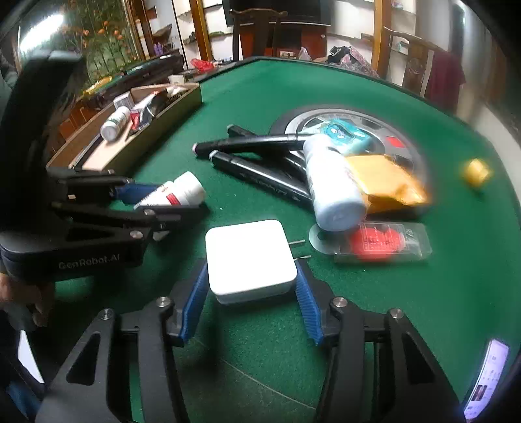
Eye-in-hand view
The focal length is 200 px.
What's the minimum gripper opening that fits around the white square charger? (Unit: inches) Answer in JSON.
Answer: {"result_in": 1.9}
Distance from camera: which is greater, the white square charger or the orange packet? Answer in JSON.
Answer: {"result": "orange packet"}
